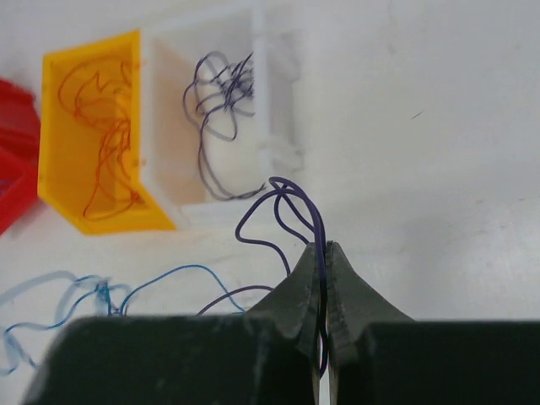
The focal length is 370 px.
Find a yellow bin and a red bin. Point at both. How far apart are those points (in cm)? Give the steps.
Yellow bin: pixel (91, 187), depth ~ 38.9 cm
Red bin: pixel (4, 124), depth ~ 40.2 cm
Difference in the image plane ~ 12.5 cm
Depth difference = 40.2 - 38.9 = 1.3 cm
Straight-line distance = sqrt(difference in the image plane**2 + depth difference**2) = sqrt(12.5**2 + 1.3**2) = 12.6 cm
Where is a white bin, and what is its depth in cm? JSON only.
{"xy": [228, 29], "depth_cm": 31.1}
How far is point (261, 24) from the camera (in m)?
0.289
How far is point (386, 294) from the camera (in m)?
0.315
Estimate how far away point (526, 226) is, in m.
0.287
